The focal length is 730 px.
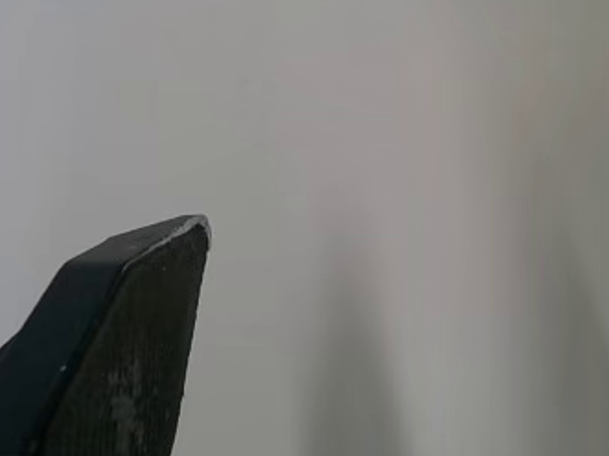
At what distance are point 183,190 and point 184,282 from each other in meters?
0.08

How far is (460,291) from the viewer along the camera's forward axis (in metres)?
0.14

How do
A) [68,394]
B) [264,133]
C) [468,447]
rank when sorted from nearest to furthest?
[68,394], [468,447], [264,133]

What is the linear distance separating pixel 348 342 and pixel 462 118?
0.05 metres

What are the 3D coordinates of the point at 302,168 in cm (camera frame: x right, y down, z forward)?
(0.0, -1.4, 16.4)

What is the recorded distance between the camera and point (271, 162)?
0.17 metres

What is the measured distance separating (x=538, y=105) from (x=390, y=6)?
0.153 ft

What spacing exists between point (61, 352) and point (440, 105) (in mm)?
111

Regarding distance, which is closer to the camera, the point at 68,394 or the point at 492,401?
the point at 68,394

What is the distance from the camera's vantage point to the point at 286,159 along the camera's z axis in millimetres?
166

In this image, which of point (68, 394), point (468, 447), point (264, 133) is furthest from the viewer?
point (264, 133)

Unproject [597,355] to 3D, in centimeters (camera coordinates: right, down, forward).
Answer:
(5.3, 2.3, 12.8)

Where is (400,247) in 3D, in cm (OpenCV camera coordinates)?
(2.0, 0.4, 14.9)

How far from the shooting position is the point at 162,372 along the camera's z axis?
0.278 feet

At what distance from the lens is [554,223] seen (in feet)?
0.46

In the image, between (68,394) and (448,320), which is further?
(448,320)

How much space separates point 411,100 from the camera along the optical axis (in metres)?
0.16

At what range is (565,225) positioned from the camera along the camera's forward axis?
139 mm

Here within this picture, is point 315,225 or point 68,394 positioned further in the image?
point 315,225

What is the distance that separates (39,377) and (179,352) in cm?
2.7

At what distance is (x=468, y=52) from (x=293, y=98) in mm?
42

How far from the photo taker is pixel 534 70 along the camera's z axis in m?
0.15

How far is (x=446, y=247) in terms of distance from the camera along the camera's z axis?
0.478 feet
